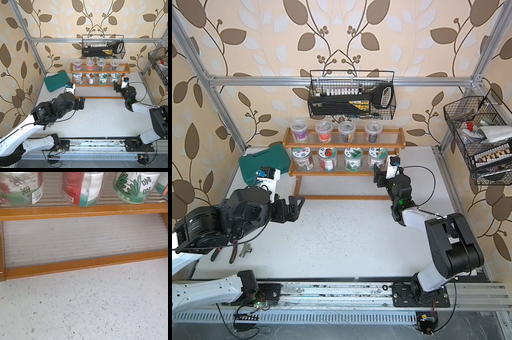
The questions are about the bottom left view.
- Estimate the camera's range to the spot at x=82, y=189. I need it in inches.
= 13
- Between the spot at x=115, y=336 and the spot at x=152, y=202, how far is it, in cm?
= 28
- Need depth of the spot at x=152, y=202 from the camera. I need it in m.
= 0.40
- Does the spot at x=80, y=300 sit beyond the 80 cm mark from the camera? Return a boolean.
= false
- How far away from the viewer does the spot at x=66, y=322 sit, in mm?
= 418
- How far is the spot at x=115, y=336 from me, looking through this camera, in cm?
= 42
